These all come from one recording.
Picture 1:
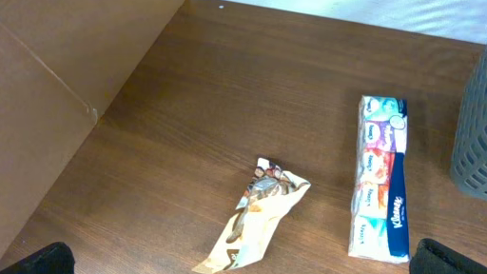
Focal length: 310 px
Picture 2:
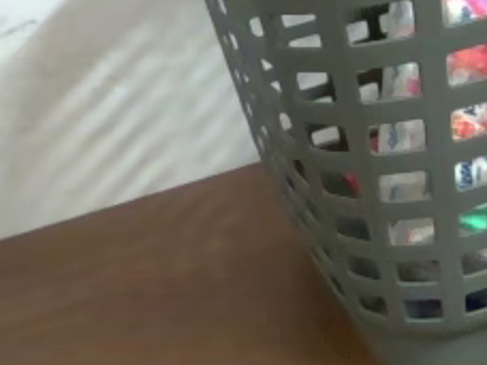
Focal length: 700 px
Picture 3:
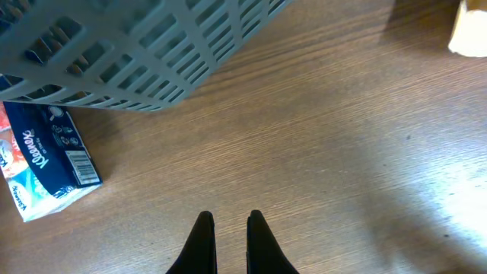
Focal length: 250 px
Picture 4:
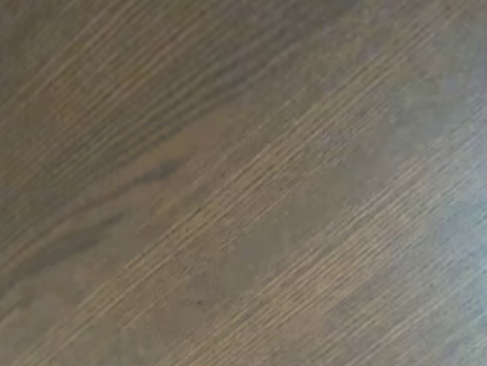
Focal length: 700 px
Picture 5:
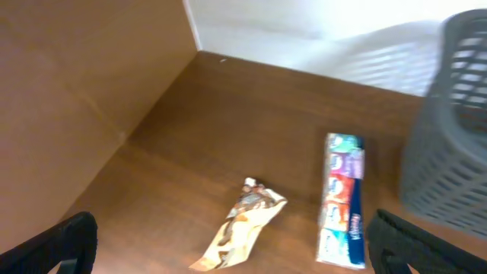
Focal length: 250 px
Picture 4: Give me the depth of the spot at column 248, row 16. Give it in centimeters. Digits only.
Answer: 30.7
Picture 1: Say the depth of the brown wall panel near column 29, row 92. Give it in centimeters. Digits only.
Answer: 53.3
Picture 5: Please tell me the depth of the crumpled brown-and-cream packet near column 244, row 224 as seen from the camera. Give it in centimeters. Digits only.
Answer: 47.4
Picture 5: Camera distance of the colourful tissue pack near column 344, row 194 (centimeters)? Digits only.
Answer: 47.2
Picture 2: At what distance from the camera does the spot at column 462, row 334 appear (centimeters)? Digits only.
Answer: 32.8
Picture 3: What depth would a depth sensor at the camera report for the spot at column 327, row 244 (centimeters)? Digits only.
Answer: 28.8
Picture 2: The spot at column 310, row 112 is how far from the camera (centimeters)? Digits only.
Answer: 28.1
